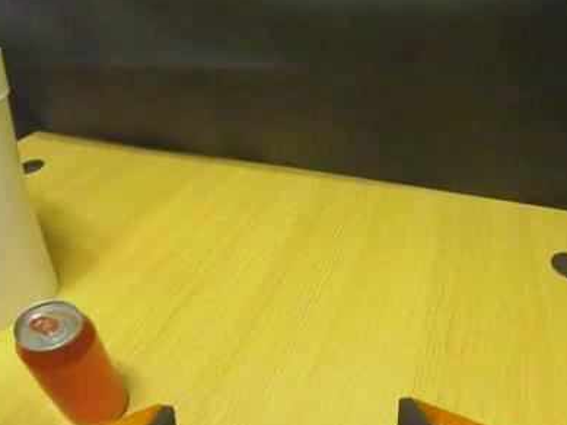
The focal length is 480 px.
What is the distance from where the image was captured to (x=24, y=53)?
691 mm

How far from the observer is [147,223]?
0.557 metres

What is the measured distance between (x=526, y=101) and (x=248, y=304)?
1.370 feet

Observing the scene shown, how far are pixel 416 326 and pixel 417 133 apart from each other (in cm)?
29.4

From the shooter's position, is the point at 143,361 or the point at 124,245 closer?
the point at 143,361

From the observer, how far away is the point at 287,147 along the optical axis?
2.141ft

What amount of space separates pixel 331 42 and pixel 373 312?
1.178 feet

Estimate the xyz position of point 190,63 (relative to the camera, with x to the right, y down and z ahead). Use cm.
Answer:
(-13.1, -23.6, 60.7)

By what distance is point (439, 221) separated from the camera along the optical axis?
544 mm

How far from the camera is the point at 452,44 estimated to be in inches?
18.94

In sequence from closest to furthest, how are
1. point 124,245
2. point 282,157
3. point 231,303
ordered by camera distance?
point 231,303 < point 124,245 < point 282,157

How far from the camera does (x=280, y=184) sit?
631 mm

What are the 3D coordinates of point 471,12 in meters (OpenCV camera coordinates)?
(0.214, -0.258, 0.451)

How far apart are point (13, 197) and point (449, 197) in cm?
51.7

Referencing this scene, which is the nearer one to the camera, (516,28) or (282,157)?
(516,28)

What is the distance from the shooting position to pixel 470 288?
0.440m

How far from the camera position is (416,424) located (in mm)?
127

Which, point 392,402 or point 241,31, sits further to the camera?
point 241,31

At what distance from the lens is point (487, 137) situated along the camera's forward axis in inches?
21.32

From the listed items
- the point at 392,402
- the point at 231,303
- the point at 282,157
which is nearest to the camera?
the point at 392,402

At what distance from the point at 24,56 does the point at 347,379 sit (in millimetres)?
780

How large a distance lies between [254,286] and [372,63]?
0.328m

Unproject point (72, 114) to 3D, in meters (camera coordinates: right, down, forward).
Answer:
(-0.374, -0.196, 0.742)
